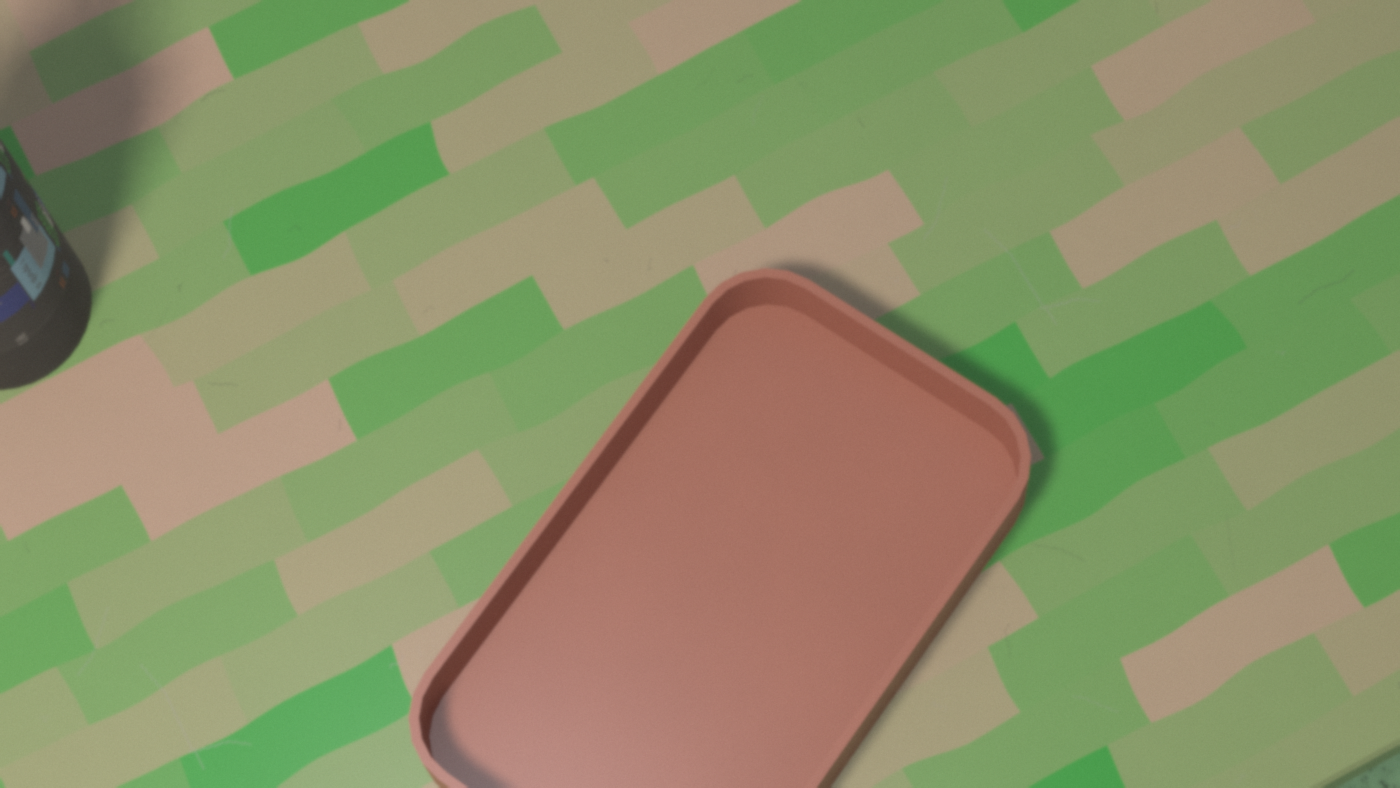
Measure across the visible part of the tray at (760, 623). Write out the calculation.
True size ≈ 15.8 cm
Endpoints: (568, 480), (881, 714)
Size in pixels = √((881 - 568)² + (714 - 480)²) = 391 px
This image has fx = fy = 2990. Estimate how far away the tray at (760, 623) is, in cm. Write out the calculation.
Depth = focal length · true size / size in pixels = 2990 · 15.8 / 391 = 120.8 cm
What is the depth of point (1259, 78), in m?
1.299
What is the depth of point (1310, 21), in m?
1.307
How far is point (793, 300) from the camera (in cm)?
126.1
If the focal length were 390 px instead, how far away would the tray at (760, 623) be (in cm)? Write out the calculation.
Depth = focal length · true size / size in pixels = 390 · 15.8 / 391 = 15.8 cm
